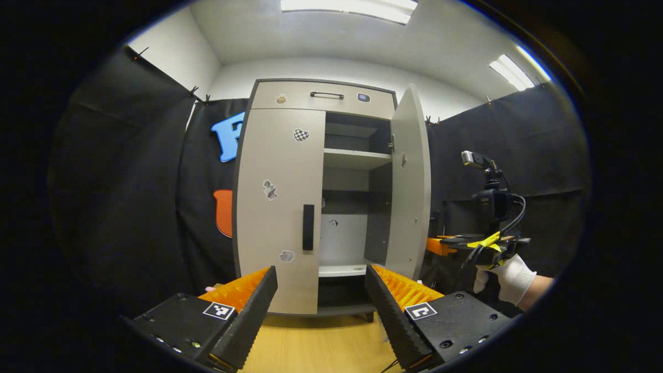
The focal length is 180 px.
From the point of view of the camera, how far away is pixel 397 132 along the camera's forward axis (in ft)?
1.700

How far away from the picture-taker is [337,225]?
804 millimetres

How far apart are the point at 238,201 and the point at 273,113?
1.079 ft

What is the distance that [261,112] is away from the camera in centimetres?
49.5

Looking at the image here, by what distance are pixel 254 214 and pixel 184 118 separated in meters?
0.901

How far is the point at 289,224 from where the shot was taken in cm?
48.6

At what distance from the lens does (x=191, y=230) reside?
769 mm

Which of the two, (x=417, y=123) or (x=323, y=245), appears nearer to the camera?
(x=417, y=123)

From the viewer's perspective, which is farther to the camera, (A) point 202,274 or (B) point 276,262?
(A) point 202,274

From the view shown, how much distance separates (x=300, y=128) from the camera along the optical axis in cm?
51.4

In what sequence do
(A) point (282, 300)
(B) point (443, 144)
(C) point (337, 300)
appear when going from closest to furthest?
1. (A) point (282, 300)
2. (C) point (337, 300)
3. (B) point (443, 144)

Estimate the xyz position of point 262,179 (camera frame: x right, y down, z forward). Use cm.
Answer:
(-19.6, -2.3, 47.9)

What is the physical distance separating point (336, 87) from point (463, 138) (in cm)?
97.4

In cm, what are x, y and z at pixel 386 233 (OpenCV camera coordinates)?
(19.7, 18.9, 59.2)

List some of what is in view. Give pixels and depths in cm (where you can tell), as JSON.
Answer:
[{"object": "cabinet", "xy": [284, 199], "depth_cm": 48.8}, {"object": "wooden desk", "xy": [317, 344]}]

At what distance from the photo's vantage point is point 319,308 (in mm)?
537

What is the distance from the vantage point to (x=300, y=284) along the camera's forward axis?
0.481 meters

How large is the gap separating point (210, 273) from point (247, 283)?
42.74 inches
